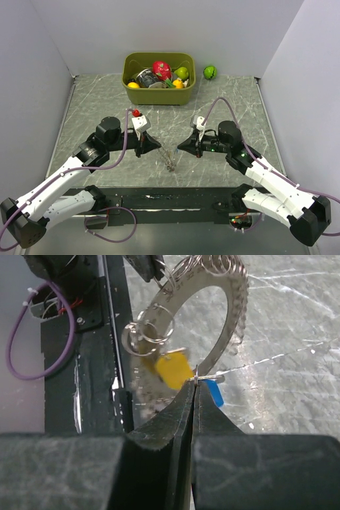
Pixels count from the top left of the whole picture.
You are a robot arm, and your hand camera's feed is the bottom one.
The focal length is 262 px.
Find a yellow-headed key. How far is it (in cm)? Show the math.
Position in the image: (173, 367)
Edge pixels: (159, 375), (189, 365)
Apparent span = sqrt((189 - 159)**2 + (375 - 365)**2) = 32 px
Physical span ~ 2.2 cm
Distance = focal length * physical span / apparent span = 262 * 2.2 / 32 = 18.0 cm
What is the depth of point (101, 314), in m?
0.46
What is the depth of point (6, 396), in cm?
41.4
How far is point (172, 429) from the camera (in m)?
0.08
